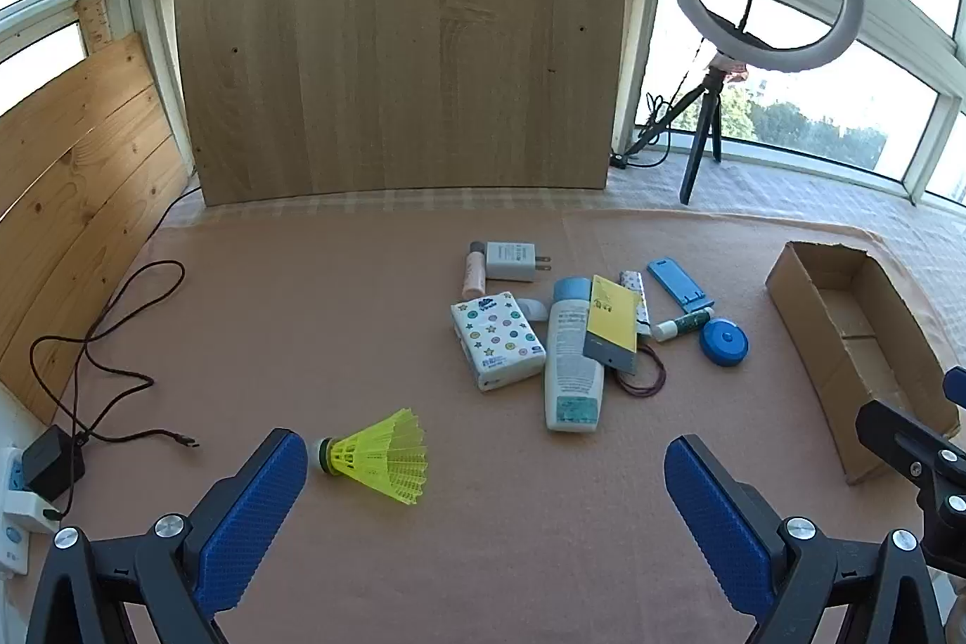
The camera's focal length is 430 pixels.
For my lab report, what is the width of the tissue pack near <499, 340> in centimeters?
6 centimeters
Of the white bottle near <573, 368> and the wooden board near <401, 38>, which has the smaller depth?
the white bottle
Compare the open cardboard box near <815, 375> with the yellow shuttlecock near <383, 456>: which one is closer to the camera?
the yellow shuttlecock
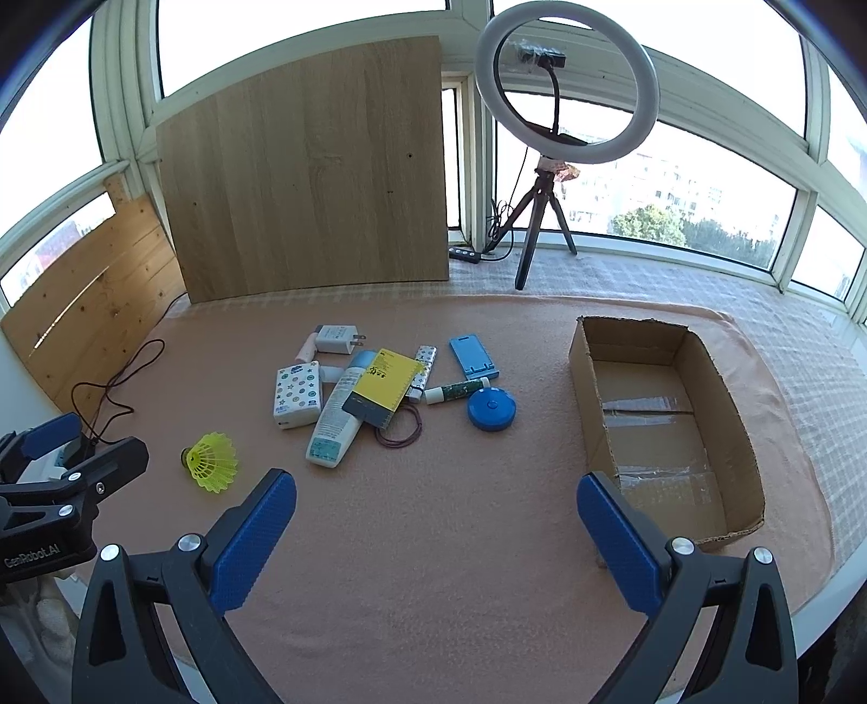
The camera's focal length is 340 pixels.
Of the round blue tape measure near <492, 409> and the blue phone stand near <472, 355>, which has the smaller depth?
the round blue tape measure
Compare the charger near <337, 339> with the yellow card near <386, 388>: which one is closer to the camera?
the yellow card
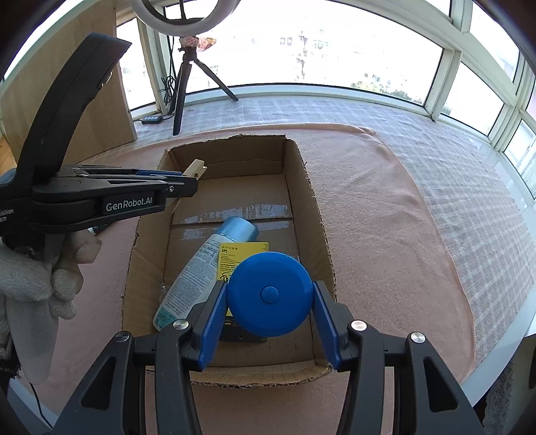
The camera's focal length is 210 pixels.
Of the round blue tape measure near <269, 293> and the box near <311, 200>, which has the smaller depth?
the round blue tape measure
